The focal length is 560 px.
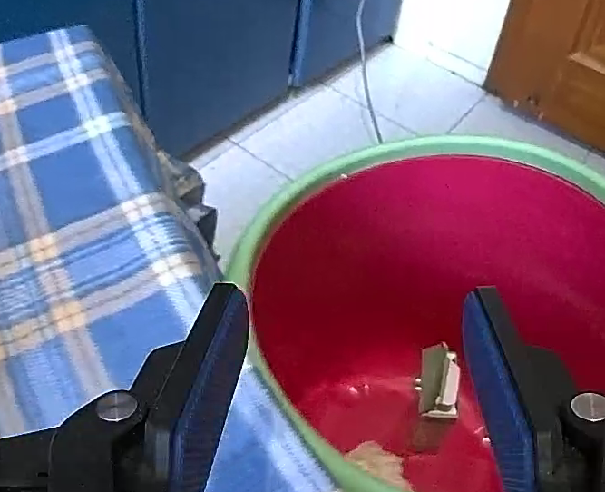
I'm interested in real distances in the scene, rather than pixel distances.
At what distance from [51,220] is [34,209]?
0.042ft

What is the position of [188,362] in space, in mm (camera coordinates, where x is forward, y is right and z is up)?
(95, -20, -20)

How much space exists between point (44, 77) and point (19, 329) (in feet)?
0.578

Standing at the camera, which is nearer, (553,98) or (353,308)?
(353,308)

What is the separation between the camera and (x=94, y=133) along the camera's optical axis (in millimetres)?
281

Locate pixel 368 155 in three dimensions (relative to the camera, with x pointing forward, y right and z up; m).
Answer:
(0.335, 0.040, 0.055)

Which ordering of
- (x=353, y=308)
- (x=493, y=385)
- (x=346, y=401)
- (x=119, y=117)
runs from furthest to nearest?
1. (x=346, y=401)
2. (x=353, y=308)
3. (x=119, y=117)
4. (x=493, y=385)

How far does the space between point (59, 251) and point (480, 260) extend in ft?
0.922

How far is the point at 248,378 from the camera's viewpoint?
20.3 centimetres

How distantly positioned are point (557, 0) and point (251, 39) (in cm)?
64.5

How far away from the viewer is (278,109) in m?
1.190

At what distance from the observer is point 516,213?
354 millimetres

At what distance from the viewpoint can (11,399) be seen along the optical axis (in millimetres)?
186

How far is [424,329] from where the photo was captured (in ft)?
1.427

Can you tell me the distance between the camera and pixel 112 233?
24.0 centimetres

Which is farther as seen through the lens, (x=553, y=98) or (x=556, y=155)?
(x=553, y=98)

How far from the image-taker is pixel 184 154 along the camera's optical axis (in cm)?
103.2

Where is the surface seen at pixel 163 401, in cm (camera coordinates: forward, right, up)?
(8.4, -2.2, -2.5)

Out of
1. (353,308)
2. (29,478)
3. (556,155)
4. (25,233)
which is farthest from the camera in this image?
(353,308)

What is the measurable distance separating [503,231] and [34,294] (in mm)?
292

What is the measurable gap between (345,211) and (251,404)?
17.5cm

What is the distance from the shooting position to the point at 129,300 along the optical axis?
22.0 centimetres

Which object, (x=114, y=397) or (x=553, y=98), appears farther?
(x=553, y=98)
